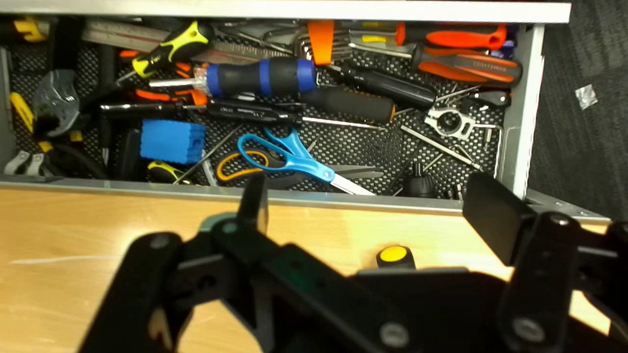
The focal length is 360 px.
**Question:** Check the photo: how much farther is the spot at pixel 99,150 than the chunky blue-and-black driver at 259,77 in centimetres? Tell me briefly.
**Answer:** The spot at pixel 99,150 is farther by 6.3 cm.

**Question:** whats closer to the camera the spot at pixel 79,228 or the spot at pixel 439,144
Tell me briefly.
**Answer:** The spot at pixel 79,228.

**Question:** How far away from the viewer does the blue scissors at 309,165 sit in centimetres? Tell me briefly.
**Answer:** 40.9 cm.

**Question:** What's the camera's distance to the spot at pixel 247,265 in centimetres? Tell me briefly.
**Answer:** 9.7 cm from the camera.

